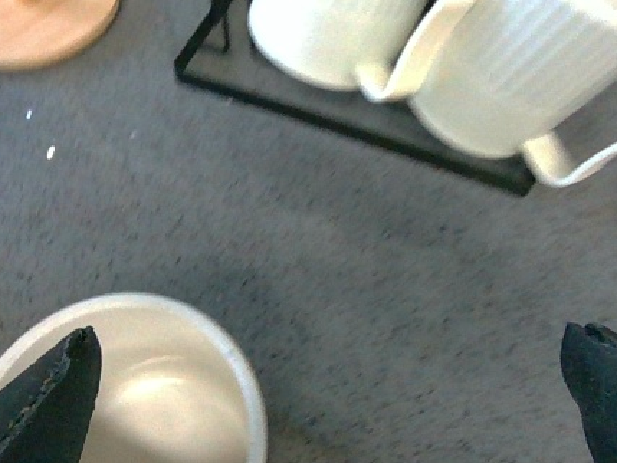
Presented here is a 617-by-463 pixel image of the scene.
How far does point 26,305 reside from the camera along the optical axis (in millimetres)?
289

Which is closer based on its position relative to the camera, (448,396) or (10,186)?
(448,396)

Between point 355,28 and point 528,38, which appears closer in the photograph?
point 528,38

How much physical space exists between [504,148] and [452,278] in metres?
0.072

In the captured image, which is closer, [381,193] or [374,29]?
[374,29]

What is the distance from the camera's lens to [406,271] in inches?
12.06

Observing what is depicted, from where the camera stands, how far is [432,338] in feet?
0.949

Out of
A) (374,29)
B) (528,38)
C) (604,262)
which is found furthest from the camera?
(604,262)

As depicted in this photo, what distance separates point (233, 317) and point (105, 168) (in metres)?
0.124

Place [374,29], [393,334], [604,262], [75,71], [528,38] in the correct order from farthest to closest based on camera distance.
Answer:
[75,71]
[604,262]
[393,334]
[374,29]
[528,38]

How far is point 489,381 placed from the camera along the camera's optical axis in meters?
0.279

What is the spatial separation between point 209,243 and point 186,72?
0.403 feet

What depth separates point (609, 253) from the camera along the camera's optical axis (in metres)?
0.316

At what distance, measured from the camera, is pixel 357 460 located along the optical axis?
0.851 feet

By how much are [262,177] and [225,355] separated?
0.533 feet

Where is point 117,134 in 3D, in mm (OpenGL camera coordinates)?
(-119, 60, -347)

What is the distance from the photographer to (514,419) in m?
0.271

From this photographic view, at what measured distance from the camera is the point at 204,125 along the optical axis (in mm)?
352

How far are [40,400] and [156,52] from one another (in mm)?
346

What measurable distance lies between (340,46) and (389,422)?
175 mm

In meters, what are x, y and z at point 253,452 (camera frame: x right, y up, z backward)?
(-0.017, -0.068, -0.177)

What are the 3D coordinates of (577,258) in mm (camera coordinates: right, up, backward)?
(142, -14, -314)

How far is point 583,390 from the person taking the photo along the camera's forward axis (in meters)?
0.099
